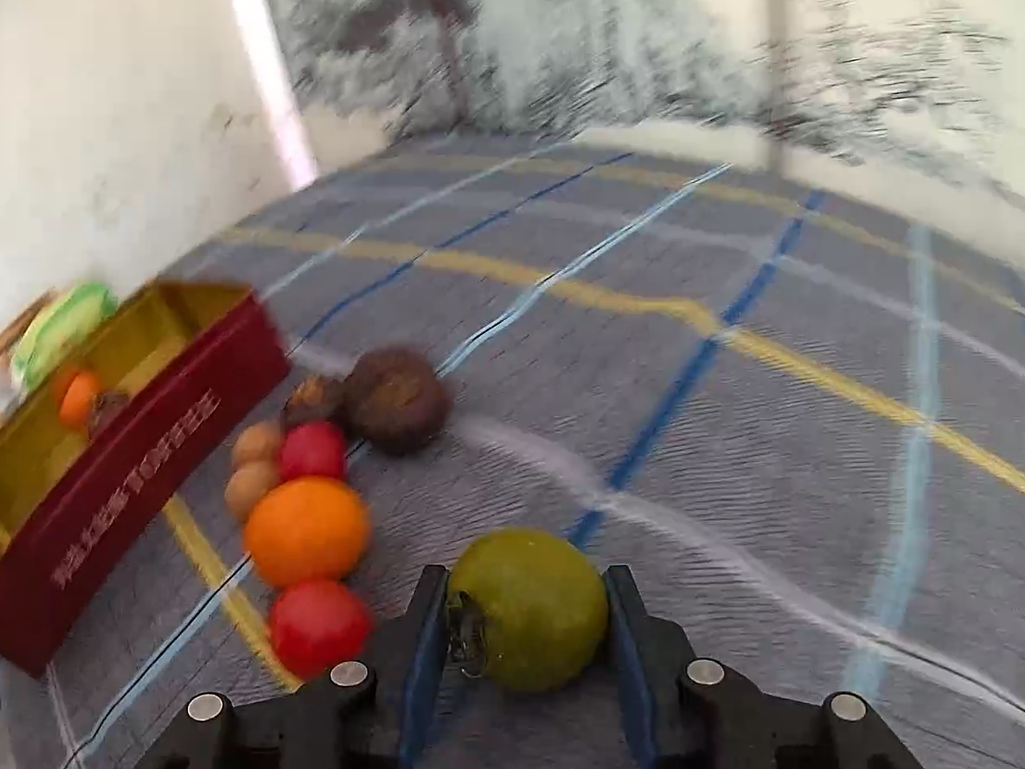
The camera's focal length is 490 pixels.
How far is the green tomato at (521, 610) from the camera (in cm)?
9.9
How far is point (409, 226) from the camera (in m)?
0.360
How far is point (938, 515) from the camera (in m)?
0.135
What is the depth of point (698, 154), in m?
0.527
